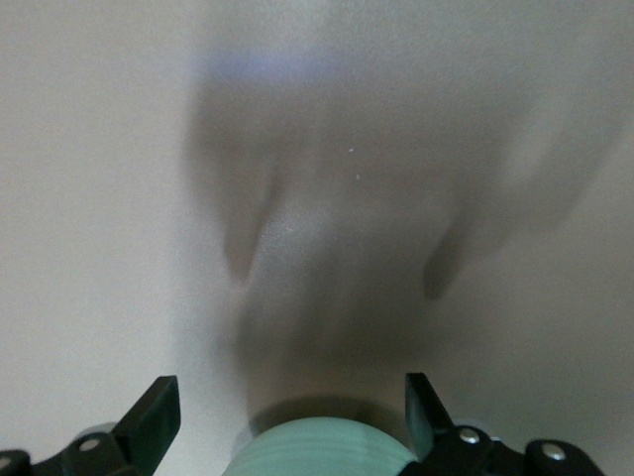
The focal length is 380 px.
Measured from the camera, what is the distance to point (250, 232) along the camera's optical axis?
0.173 m

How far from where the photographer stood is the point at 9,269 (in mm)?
195

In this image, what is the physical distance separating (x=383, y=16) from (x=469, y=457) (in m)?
0.136

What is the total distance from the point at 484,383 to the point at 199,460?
0.192 m

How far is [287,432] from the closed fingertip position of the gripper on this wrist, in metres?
0.052

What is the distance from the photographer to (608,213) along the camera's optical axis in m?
0.154

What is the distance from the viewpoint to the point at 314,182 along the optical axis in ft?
0.523

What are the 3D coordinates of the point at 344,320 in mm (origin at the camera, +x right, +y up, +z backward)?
(12, -41, -192)

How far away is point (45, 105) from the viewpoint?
0.153 metres

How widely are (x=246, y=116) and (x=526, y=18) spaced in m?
0.103

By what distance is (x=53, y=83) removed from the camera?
14.9cm

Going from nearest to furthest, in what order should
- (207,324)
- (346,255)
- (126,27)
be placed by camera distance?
1. (126,27)
2. (346,255)
3. (207,324)

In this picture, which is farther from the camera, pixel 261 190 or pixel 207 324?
pixel 207 324

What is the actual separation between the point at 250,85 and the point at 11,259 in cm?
15.4

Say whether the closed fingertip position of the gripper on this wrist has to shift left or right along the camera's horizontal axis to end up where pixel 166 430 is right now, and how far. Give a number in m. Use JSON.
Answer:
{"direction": "left", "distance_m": 0.044}

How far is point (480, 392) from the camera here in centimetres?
20.6

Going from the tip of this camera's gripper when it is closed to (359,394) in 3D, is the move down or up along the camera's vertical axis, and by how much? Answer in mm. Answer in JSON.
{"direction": "down", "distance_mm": 27}

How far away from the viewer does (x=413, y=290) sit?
180 millimetres

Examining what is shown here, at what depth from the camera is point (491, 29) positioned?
12.8 cm

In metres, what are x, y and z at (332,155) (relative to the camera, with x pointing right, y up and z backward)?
(0.005, 0.034, -0.153)

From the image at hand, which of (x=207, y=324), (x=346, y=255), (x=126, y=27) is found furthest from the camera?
(x=207, y=324)

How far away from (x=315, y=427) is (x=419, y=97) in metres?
0.163

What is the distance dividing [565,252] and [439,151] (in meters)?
0.073

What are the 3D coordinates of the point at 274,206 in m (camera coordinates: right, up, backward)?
(-0.019, 0.014, -0.166)

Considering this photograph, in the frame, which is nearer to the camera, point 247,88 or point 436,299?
point 247,88

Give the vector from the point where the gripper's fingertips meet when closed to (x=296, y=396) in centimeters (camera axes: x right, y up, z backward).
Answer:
(-0.2, -3.0, -5.6)
